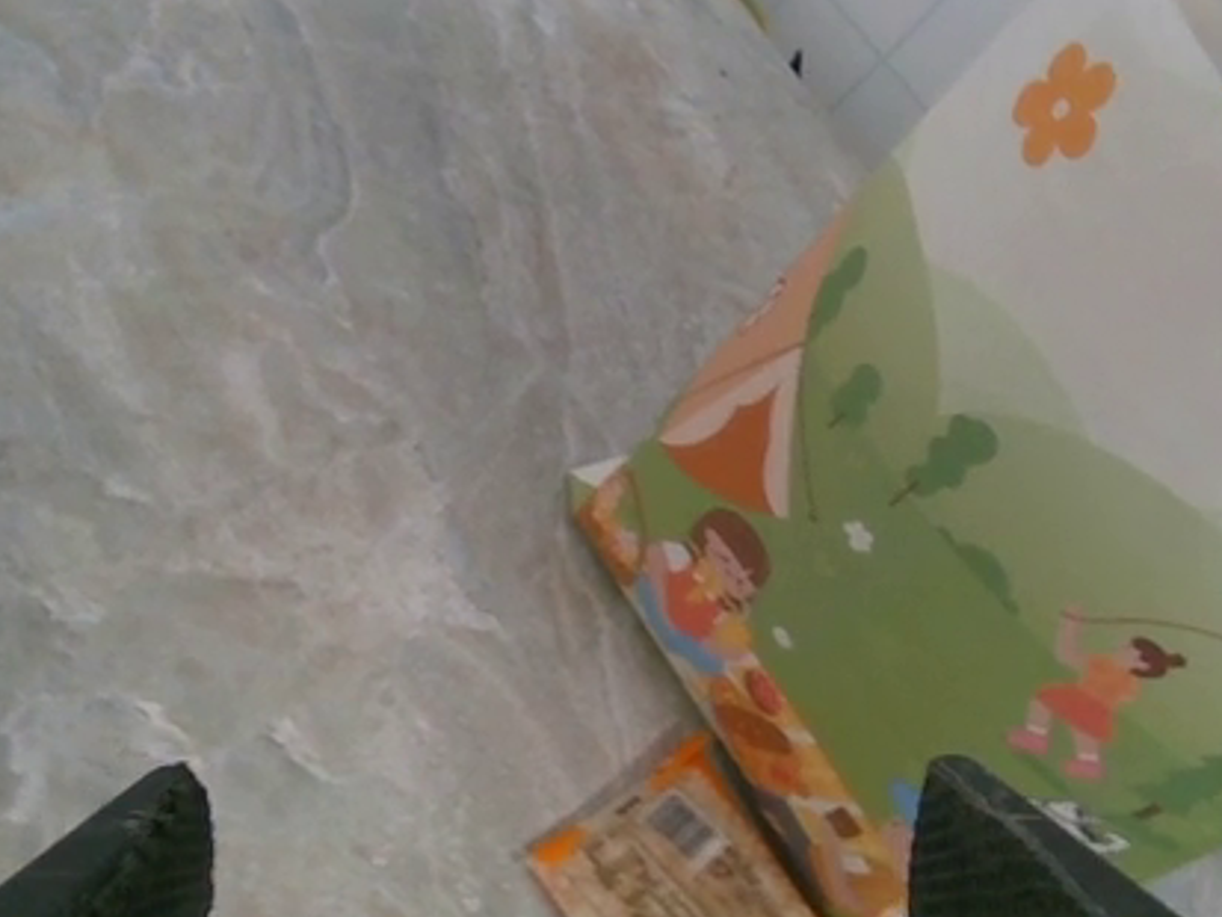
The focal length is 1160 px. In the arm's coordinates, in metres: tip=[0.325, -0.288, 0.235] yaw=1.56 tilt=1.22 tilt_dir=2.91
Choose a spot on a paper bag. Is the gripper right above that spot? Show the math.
Paper bag: pixel (1087, 477)
Going straight down, the gripper lands: below the image
Offset right in the image ≈ 0.149 m
Offset up in the image ≈ 0.110 m
Image right, in the arm's axes = (cos(yaw), sin(yaw)) = (cos(1.56), sin(1.56)) = (0.011, 1.000)
Image up, in the arm's axes = (-sin(yaw), cos(yaw)) = (-1.000, 0.011)
Move = offset right × image right + offset up × image up = 0.149 × (0.011, 1.000) + 0.110 × (-1.000, 0.011) = (-0.108, 0.150) m
Goal = tip + move = (0.325, -0.288) + (-0.108, 0.150) = (0.217, -0.138) m
Distance to move = √((-0.108)² + 0.150²) = 0.185 m
Lined up (within 0.02 m)? 0.185 ≥ 0.02, so no
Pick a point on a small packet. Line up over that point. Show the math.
Small packet: pixel (664, 877)
Going straight down, the gripper lands: below the image
Offset right in the image ≈ 0.157 m
Offset up in the image ≈ 0.078 m
Image right, in the arm's axes = (cos(yaw), sin(yaw)) = (cos(1.56), sin(1.56)) = (0.011, 1.000)
Image up, in the arm's axes = (-sin(yaw), cos(yaw)) = (-1.000, 0.011)
Move = offset right × image right + offset up × image up = 0.157 × (0.011, 1.000) + 0.078 × (-1.000, 0.011) = (-0.076, 0.158) m
Goal = tip + move = (0.325, -0.288) + (-0.076, 0.158) = (0.249, -0.130) m
Distance to move = √((-0.076)² + 0.158²) = 0.175 m
Lined up already (within 0.02 m)? 0.175 ≥ 0.02, so no
